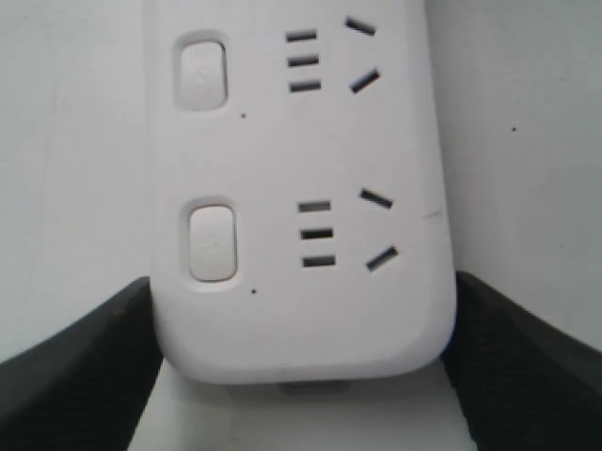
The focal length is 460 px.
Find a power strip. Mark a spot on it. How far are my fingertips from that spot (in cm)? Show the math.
Where the fingertips would meet: at (305, 327), depth ≈ 12.0 cm
Power strip: at (301, 160), depth ≈ 10.4 cm
Ahead = object depth - fingertip depth = 10.4 - 12.0 = -1.6 cm
Right of the fingertips ≈ -0.1 cm
Down from the fingertips ≈ -4.2 cm
Straight-line distance = √(ahead² + right² + down²) = √((-1.6)² + (-0.1)² + (-4.2)²) = 4.5 cm
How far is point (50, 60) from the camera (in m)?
0.152
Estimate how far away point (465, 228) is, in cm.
13.0
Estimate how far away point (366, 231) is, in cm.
10.1
